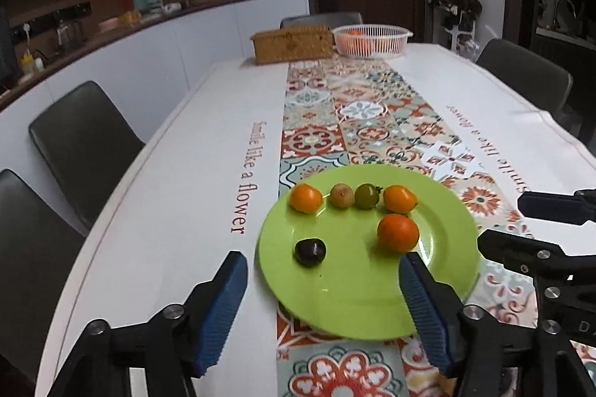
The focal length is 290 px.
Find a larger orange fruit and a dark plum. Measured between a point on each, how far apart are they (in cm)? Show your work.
Larger orange fruit: at (397, 232), depth ≈ 25.1 cm
Dark plum: at (310, 252), depth ≈ 25.4 cm
Difference in the image plane ≈ 8.1 cm
Depth difference = 25.4 - 25.1 = 0.3 cm
Total distance = sqrt(difference in the image plane^2 + depth difference^2) = sqrt(8.1^2 + 0.3^2) = 8.1 cm
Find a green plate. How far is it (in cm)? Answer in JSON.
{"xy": [354, 300], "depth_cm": 23.1}
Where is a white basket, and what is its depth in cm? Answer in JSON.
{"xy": [372, 40], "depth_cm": 79.9}
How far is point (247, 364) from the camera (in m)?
0.20
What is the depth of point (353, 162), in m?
0.40
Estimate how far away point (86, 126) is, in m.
0.68
